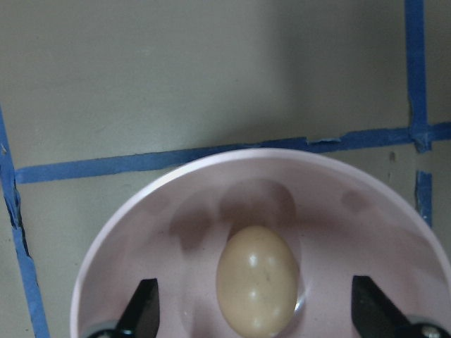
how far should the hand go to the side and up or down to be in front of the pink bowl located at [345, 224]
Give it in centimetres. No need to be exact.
right 5, up 3
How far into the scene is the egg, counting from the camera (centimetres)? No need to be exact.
16
